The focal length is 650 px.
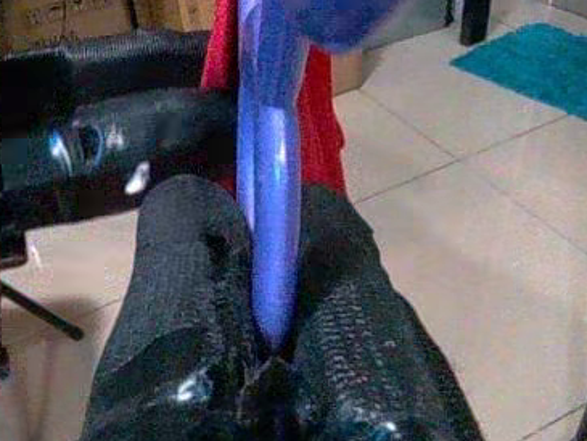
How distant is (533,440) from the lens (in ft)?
3.185

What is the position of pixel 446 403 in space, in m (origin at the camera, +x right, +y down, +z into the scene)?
(0.014, 0.017, 0.064)

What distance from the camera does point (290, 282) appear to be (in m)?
0.069

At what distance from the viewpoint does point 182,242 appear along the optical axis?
71mm

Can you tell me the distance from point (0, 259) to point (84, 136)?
38 mm

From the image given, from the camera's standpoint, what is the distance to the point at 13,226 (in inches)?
5.79

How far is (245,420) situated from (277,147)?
1.07 inches

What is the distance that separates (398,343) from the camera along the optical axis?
66mm

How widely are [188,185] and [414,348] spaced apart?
33 mm

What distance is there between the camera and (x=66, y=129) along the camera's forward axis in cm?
14.0

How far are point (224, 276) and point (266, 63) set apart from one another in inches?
0.88

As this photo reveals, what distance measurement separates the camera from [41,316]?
3.256 ft

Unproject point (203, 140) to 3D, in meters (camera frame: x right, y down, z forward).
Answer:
(-0.020, -0.017, 0.140)

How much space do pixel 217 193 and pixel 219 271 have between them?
0.54 inches

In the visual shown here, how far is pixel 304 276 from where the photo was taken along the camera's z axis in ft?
0.239

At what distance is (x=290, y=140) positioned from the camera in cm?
6.9

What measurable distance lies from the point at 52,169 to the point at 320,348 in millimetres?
96

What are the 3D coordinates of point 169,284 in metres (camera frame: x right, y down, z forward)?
(-0.013, 0.006, 0.066)
